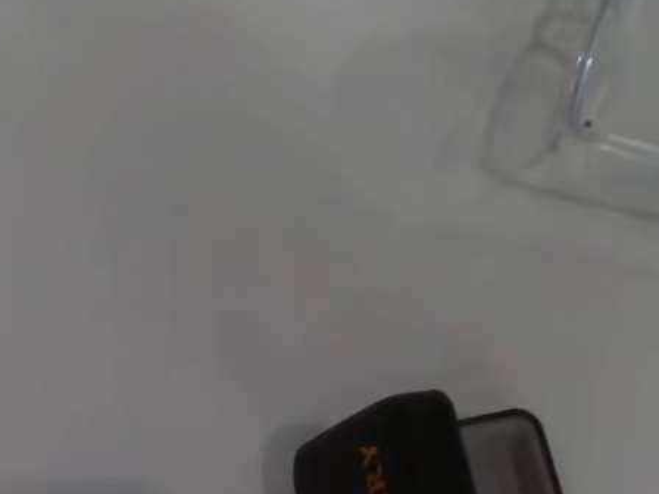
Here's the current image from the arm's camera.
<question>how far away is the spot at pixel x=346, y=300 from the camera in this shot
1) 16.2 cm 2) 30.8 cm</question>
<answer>2)</answer>
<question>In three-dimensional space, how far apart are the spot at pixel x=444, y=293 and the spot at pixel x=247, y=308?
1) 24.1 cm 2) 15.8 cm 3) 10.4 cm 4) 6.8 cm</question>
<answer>4)</answer>
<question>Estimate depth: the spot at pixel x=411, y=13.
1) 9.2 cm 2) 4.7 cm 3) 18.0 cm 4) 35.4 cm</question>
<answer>4)</answer>
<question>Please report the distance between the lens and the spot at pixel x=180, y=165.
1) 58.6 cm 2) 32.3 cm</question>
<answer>2)</answer>
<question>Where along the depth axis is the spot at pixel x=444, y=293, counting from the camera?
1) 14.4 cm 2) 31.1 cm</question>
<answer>2)</answer>
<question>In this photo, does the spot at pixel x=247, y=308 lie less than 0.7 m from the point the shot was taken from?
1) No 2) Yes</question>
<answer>2)</answer>
